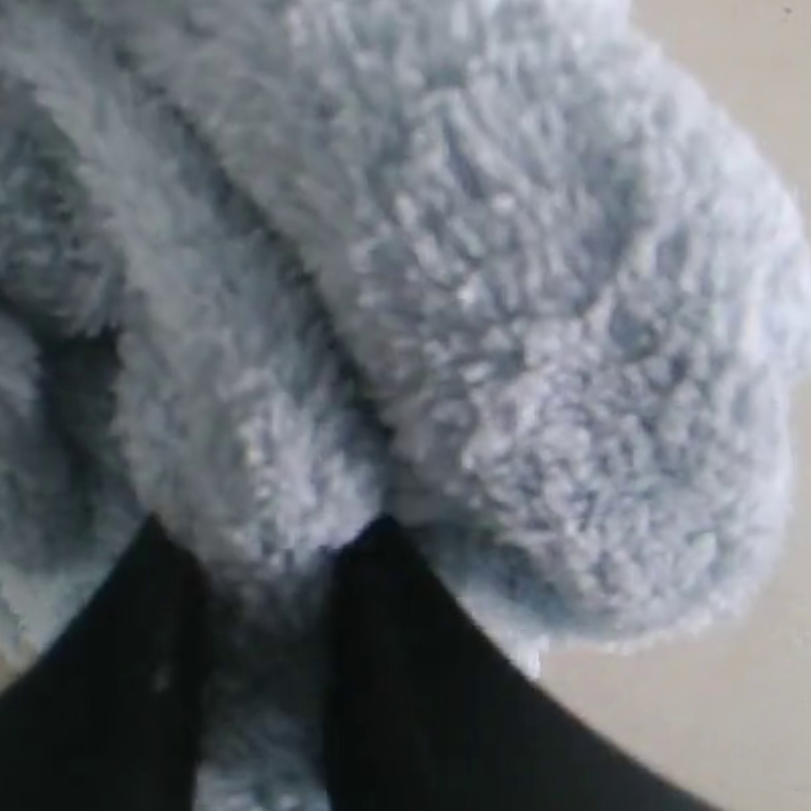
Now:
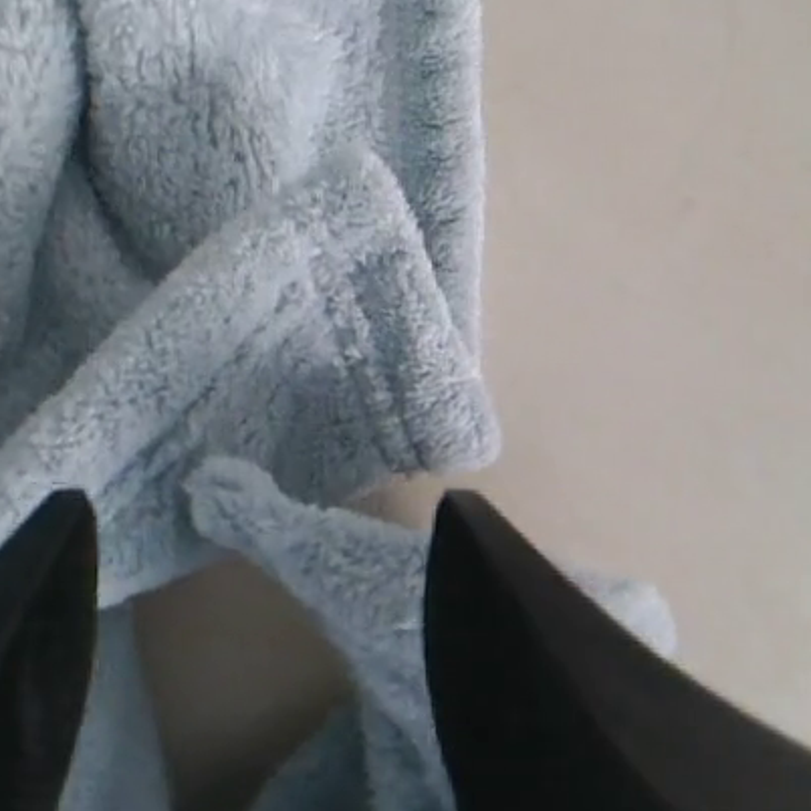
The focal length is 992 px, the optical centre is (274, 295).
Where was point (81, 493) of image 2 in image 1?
on the gripper
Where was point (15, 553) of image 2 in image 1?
on the gripper
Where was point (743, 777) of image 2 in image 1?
on the gripper
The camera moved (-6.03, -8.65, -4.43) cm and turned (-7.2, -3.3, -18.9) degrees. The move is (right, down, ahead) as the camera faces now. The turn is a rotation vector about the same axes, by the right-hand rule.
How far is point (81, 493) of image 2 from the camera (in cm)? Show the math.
In image 1: it moves with the camera, so can't triangulate
Depth by eye ≈ 11.3 cm
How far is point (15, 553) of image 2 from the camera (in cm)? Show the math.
In image 1: it moves with the camera, so can't triangulate
Depth by eye ≈ 9.7 cm
